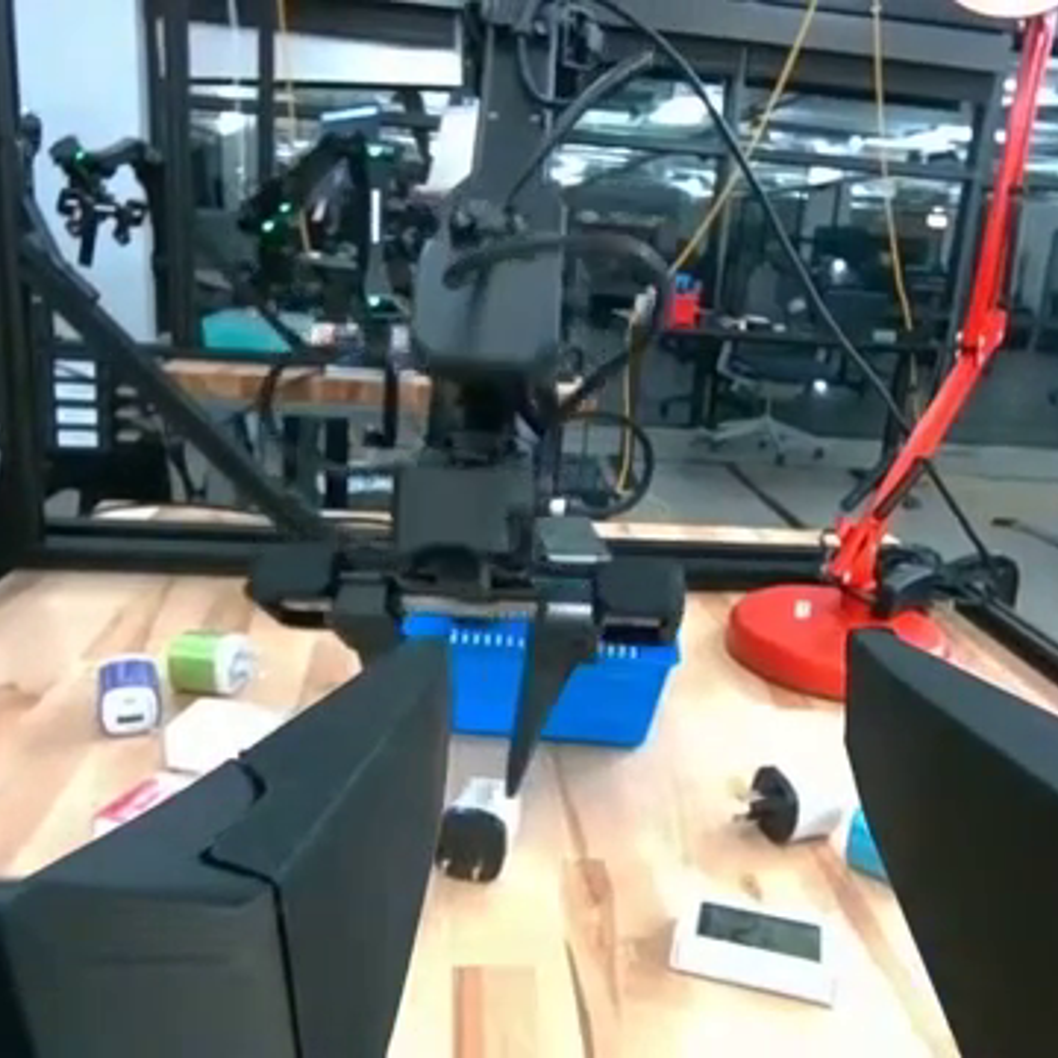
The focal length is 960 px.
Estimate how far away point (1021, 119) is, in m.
0.659
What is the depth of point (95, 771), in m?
0.454
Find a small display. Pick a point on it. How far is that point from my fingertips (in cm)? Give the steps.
Where the fingertips would meet: pixel (669, 683), depth ≈ 10.9 cm
Small display: pixel (730, 924), depth ≈ 36.6 cm
Forward = object depth − fingertip depth = 36.6 − 10.9 = 25.7 cm
Right of the fingertips ≈ 4.9 cm
Down from the fingertips ≈ 13.7 cm
Straight-line distance = √(forward² + right² + down²) = √(25.7² + 4.9² + 13.7²) = 29.5 cm
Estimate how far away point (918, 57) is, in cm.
457.4
